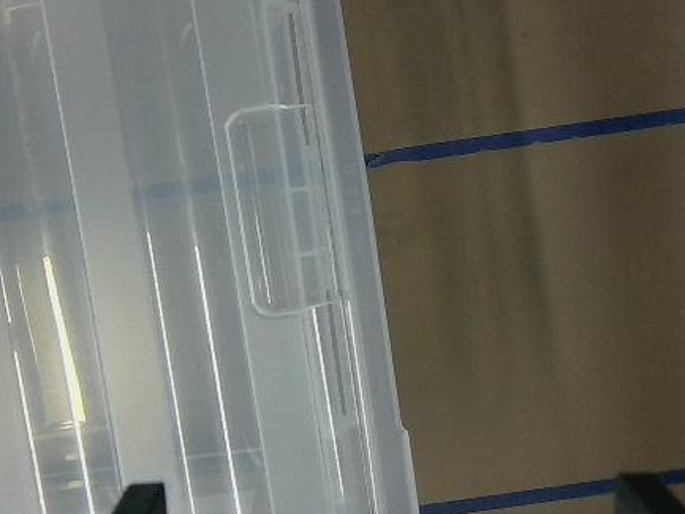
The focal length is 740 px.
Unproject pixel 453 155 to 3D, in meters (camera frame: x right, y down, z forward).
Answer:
(0.072, -0.066, 0.480)

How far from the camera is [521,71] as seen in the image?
0.475 m

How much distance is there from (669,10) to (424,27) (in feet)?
0.522

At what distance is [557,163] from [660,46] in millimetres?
100

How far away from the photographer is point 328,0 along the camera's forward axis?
0.983ft

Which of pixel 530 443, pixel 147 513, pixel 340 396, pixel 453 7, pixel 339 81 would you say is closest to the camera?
pixel 147 513

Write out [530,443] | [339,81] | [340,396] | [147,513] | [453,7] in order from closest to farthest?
1. [147,513]
2. [339,81]
3. [340,396]
4. [453,7]
5. [530,443]

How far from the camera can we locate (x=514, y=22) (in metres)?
0.472

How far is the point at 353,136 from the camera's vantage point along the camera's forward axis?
307 mm

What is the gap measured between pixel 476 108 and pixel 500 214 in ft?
0.233

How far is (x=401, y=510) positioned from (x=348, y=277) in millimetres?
104

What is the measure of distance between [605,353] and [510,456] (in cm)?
9.4

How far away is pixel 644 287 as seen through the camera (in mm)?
492

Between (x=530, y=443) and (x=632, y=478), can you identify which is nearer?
(x=632, y=478)

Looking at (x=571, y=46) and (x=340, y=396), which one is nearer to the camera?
(x=340, y=396)

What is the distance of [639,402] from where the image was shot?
0.500 metres

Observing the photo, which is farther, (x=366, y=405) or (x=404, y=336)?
(x=404, y=336)

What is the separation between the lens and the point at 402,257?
1.596ft

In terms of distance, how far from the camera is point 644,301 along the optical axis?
1.616 ft

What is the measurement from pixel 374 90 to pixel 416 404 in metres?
0.209

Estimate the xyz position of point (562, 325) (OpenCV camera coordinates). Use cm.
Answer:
(14.6, 4.5, 49.4)

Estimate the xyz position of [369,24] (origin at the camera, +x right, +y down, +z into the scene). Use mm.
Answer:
(17, -150, 470)

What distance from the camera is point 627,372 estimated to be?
498 millimetres
